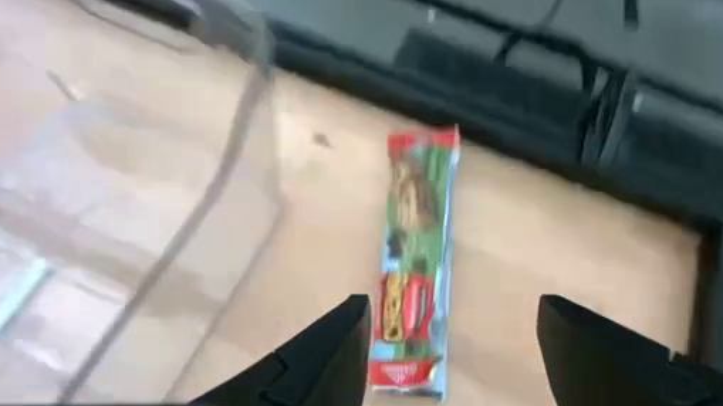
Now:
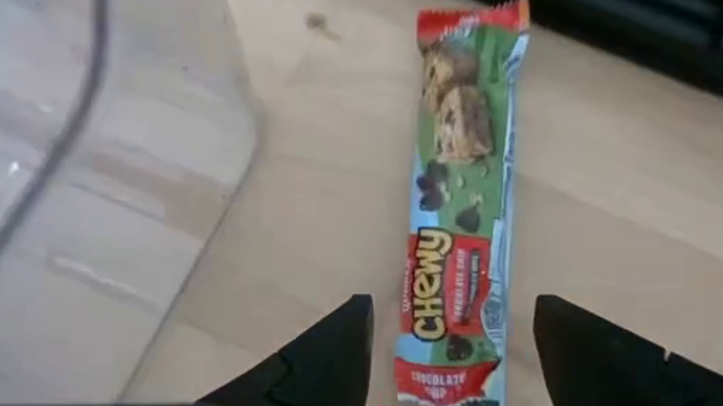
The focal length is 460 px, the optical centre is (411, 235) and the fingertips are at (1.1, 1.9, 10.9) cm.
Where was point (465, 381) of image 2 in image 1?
[417, 370]
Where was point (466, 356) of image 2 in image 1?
[417, 351]
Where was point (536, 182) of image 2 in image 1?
[465, 244]
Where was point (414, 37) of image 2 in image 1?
[385, 150]
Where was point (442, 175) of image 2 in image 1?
[403, 237]
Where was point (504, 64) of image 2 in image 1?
[444, 168]
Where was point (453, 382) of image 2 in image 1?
[409, 370]
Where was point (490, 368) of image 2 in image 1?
[433, 362]
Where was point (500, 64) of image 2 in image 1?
[441, 167]
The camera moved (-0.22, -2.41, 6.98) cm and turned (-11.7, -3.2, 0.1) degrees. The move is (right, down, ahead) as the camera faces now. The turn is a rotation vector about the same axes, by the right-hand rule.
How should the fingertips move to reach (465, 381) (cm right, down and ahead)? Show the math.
In image 1: (417, 370)
Lens distortion: small
Without the rotation = (417, 370) rotated by (11.7, 3.2, -0.1) degrees = (442, 273)
Parallax in y = 273 - 381 = -108 px
Pixels from centre = 273 - 235 = 38 px
Depth = (focal length * move down - pixels from centre * move ahead) / parallax = (460 * (-2.41) - 38 * 6.98) / (-108) = (-1108.6 - 265.24) / (-108) = -1373.84 / (-108) = 12.7 cm
Right of the camera = (x - centre x) * depth / focal length = (465 - 411) * 12.7 / 460 = 1.5 cm
Down from the camera = (y - centre y) * depth / focal length = (381 - 235) * 12.7 / 460 = 4.0 cm
Offset = (right, down, depth) - fingertips = (1.5, 4.0, 12.7) - (1.1, 1.9, 10.9) = (0.4, 2.1, 1.8) cm
Between the fingers? no
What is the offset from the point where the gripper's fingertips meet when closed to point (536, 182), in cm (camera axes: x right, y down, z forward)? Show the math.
In image 1: (465, 244)
Lens distortion: small
Without the rotation = (465, 244) rotated by (11.7, 3.2, -0.1) degrees = (492, 149)
Parallax in x = 492 - 536 = -44 px
Pixels from centre = 492 - 411 = 81 px
Depth = (focal length * move right - pixels from centre * move ahead) / parallax = (460 * (-0.22) - 81 * 6.98) / (-44) = (-101.2 - 565.38) / (-44) = -666.58 / (-44) = 15.1 cm
Right of the camera = (x - centre x) * depth / focal length = (536 - 411) * 15.1 / 460 = 4.1 cm
Down from the camera = (y - centre y) * depth / focal length = (182 - 235) * 15.1 / 460 = -1.7 cm
Offset = (right, down, depth) - fingertips = (4.1, -1.7, 15.1) - (1.1, 1.9, 10.9) = (3.0, -3.6, 4.2) cm
Between the fingers? no
